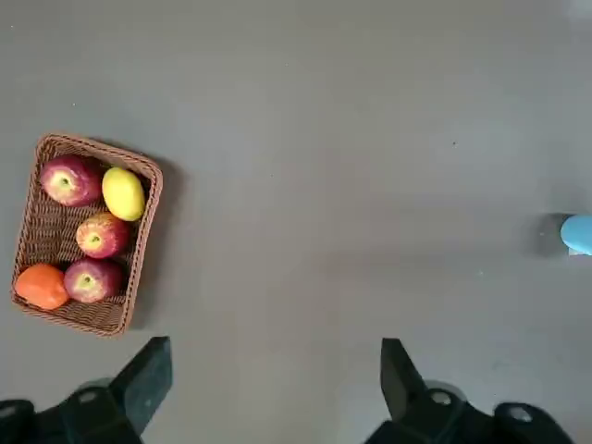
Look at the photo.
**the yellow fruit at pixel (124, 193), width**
6.1 cm

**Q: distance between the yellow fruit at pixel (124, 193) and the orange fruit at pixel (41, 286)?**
19.9 cm

